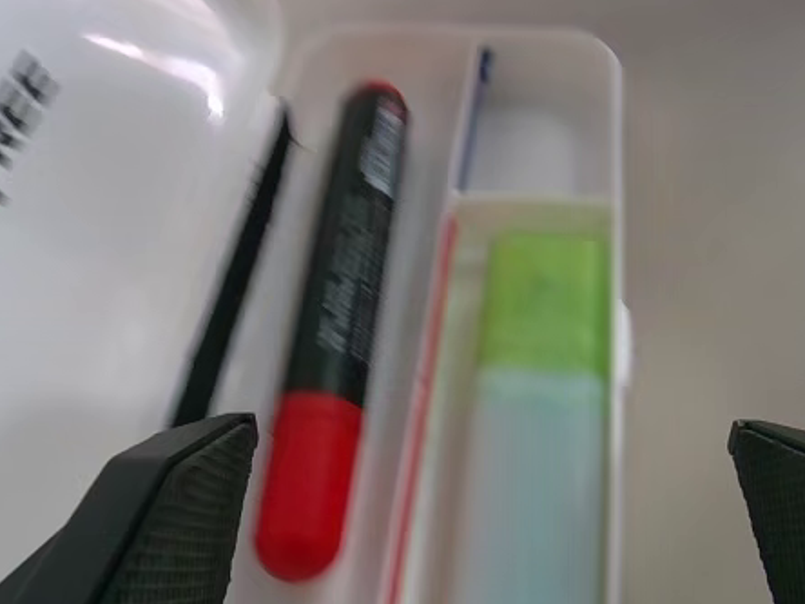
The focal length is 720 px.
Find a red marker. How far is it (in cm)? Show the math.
Pixel: (321, 409)
Opposite edges: (298, 325), (371, 338)
Size in pixels = √((371 - 298)² + (338 - 325)²) = 74 px
True size ≈ 1.5 cm
Distance from the camera = focal length × true size / size in pixels = 720 × 1.5 / 74 = 14.6 cm
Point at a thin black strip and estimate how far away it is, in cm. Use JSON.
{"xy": [203, 372], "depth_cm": 14.6}
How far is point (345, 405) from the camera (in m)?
0.142
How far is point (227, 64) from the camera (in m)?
0.175
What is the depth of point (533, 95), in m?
0.194
